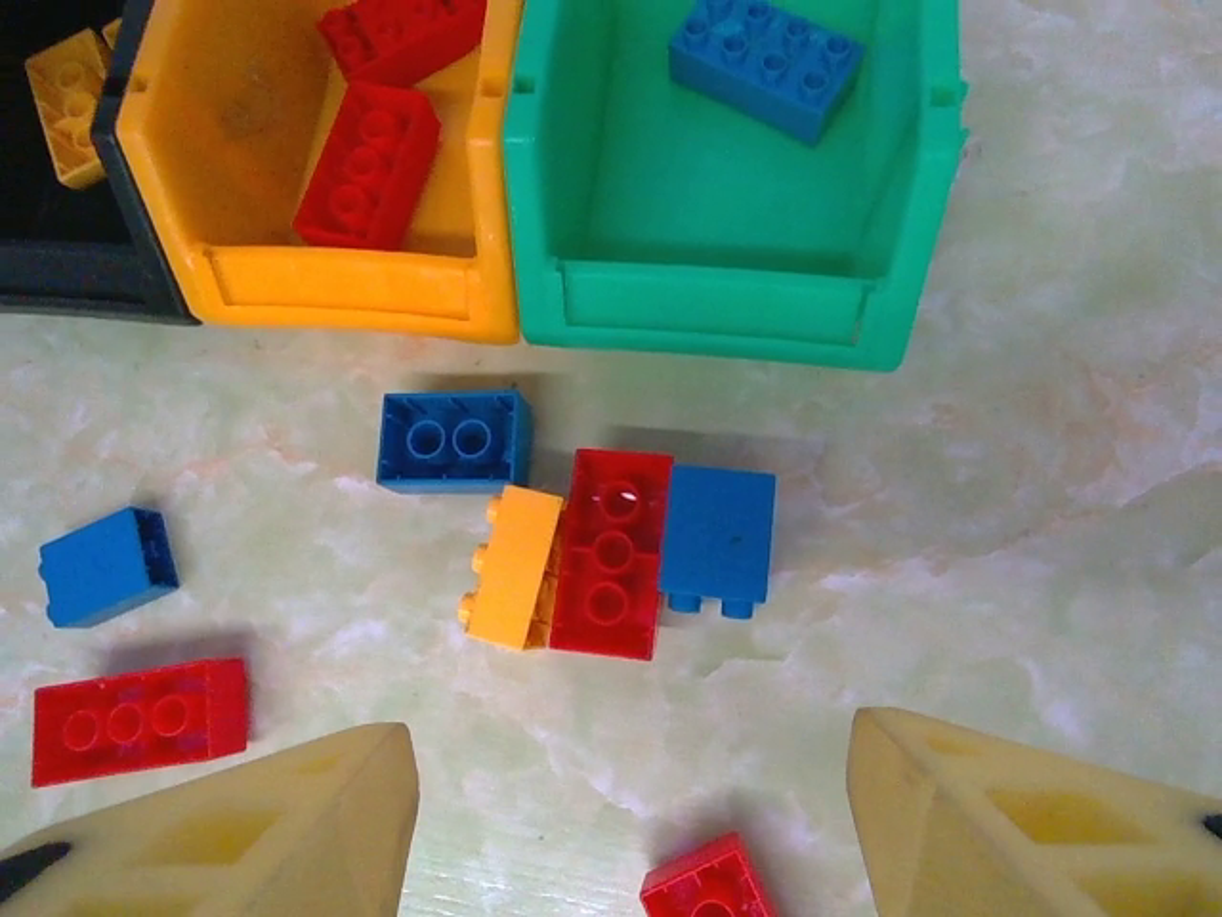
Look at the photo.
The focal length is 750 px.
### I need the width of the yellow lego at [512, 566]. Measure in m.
0.026 m

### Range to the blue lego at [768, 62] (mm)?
264 mm

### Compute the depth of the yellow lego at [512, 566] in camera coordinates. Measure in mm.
227 mm

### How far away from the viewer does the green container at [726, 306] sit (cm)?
22.8 cm

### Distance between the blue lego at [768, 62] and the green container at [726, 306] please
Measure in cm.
10.4 cm

